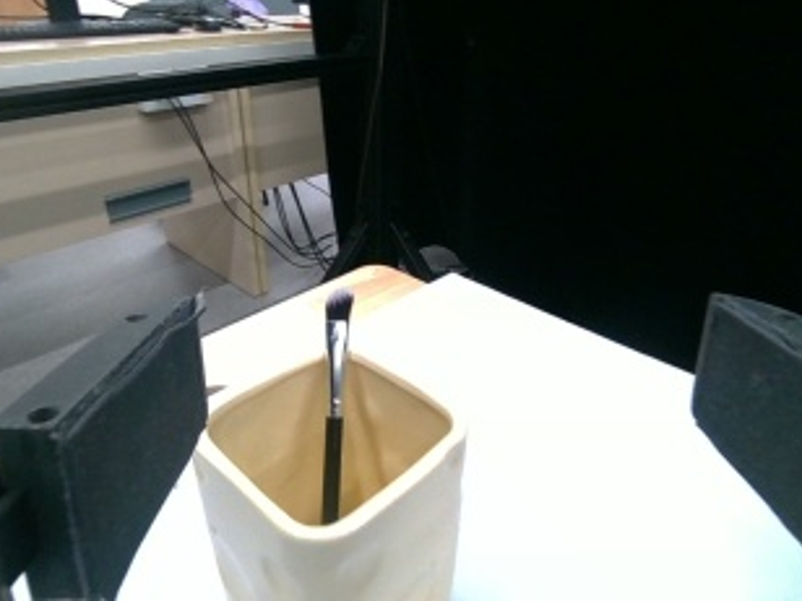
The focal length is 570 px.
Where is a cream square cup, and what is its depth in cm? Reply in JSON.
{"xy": [378, 555], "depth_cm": 18.0}
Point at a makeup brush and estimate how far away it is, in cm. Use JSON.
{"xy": [339, 303], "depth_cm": 23.9}
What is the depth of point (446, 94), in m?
1.345
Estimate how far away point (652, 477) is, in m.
0.324
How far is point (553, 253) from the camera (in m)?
1.274
